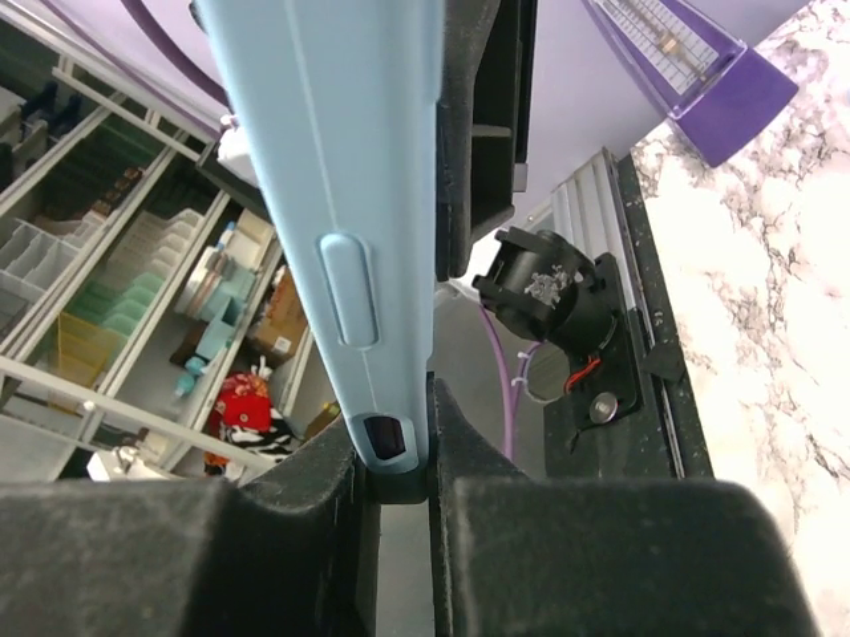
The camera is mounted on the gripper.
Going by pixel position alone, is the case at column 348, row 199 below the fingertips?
No.
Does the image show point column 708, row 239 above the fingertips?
Yes.
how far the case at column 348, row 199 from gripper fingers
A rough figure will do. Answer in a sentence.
That's about 98mm.
